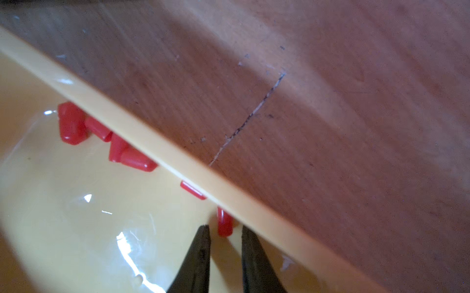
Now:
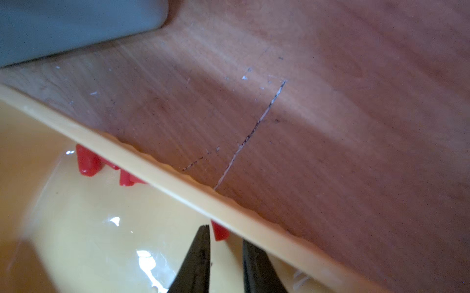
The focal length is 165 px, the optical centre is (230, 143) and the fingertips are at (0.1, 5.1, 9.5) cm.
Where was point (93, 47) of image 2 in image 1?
out of view
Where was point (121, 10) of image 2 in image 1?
out of view
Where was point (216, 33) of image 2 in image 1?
[214, 7]
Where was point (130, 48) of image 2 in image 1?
[110, 8]
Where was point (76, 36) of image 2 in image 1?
out of view
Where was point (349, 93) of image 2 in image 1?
[347, 97]
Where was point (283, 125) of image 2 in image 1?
[276, 122]
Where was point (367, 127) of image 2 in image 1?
[361, 134]
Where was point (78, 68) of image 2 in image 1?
[43, 22]
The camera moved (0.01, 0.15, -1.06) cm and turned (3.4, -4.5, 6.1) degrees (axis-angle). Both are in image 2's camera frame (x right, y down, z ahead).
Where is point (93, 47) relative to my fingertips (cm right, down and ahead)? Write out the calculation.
In image 1: out of view, so can't triangulate
Depth: about 14.7 cm
Right of the camera: about -12.3 cm
Down from the camera: about -8.1 cm
From the fingertips = (right, down, depth) - fingertips = (-12.3, -8.1, 14.7) - (0.1, 5.1, 9.5) = (-12.4, -13.2, 5.2) cm
Between the fingers? no
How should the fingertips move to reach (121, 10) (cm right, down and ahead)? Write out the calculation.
In image 1: out of view, so can't triangulate
Depth: about 11.6 cm
Right of the camera: about -7.7 cm
Down from the camera: about -8.7 cm
From the fingertips = (right, down, depth) - fingertips = (-7.7, -8.7, 11.6) - (0.1, 5.1, 9.5) = (-7.8, -13.8, 2.1) cm
Between the fingers? no
